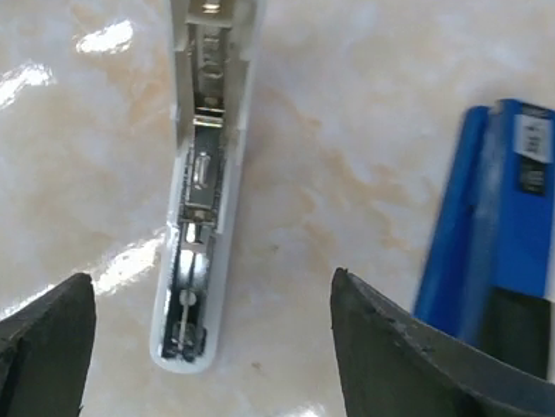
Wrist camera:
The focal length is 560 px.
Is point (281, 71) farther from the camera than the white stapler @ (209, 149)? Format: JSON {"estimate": true}
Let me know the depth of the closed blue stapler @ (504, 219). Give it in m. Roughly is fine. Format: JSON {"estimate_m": 0.22}
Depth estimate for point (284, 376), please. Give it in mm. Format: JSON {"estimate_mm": 253}
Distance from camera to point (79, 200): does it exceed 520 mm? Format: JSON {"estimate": false}
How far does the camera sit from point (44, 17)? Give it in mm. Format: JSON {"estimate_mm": 250}
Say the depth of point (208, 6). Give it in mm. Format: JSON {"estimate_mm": 153}
